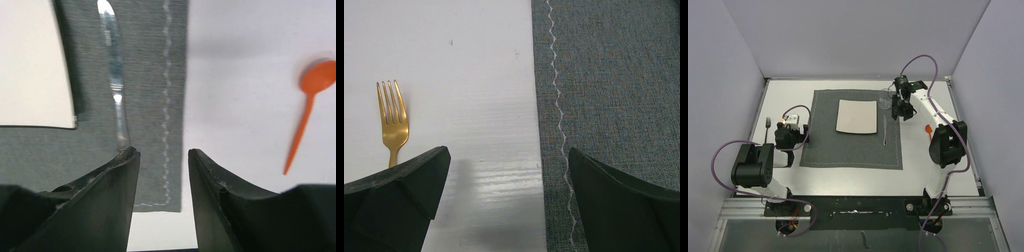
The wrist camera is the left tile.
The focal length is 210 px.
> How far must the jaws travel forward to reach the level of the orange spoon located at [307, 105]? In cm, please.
It's 10.2 cm.
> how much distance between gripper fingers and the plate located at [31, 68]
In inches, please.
approx 7.0 in
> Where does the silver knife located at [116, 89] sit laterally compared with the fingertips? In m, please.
Something like 0.057 m to the left.
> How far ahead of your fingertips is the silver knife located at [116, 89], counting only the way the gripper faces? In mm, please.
Something like 105 mm.
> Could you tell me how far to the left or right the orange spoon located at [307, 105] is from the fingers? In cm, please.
Something like 17.9 cm to the right.
